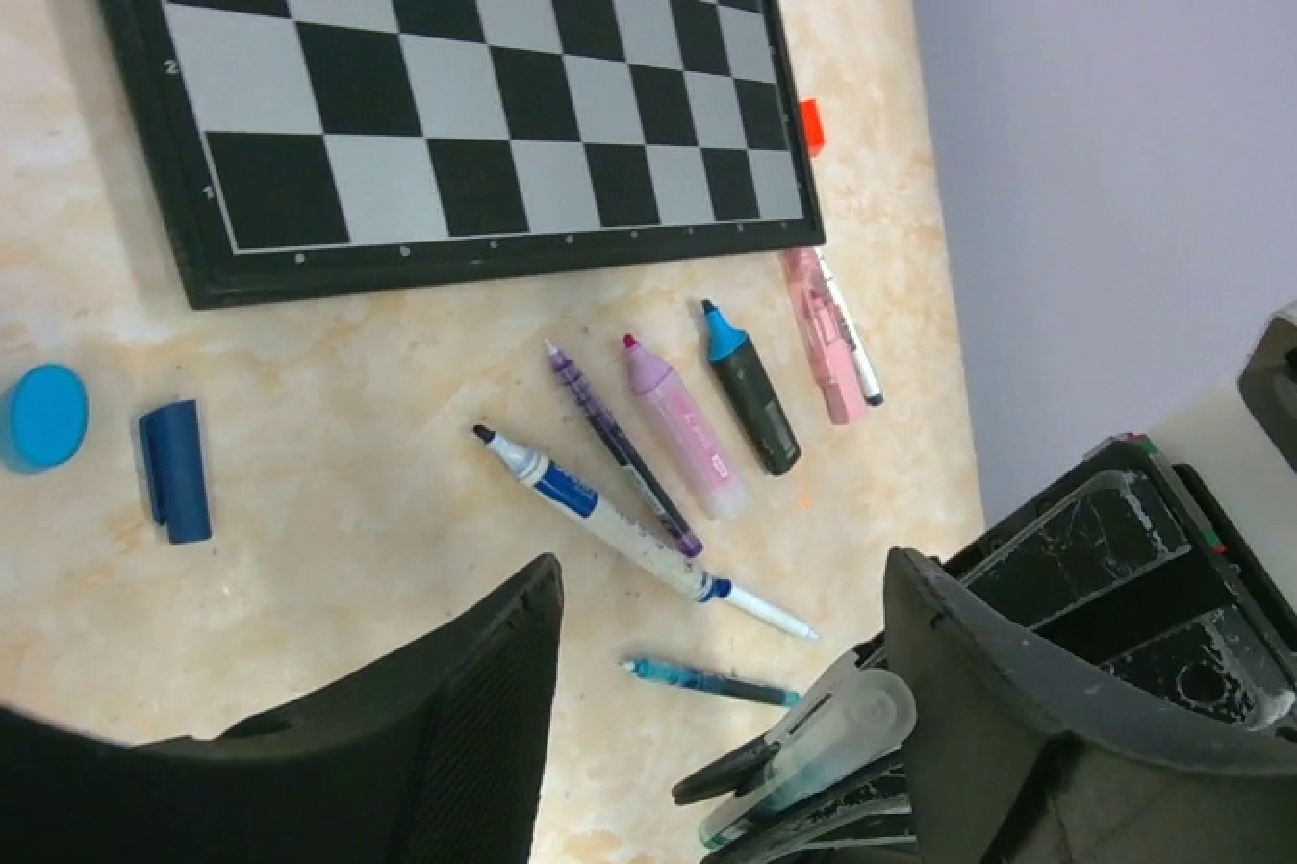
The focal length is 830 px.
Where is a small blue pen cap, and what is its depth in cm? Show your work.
Pixel: (168, 428)
Opposite edges: (166, 407), (183, 540)
Span in the image = sqrt((183 - 166)**2 + (540 - 407)**2) = 134 px
True span ~ 3.9 cm
Depth = focal length * true span / span in the image = 830 * 3.9 / 134 = 24.2 cm
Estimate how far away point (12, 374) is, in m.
0.221
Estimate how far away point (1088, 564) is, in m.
0.170
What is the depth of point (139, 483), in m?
0.240
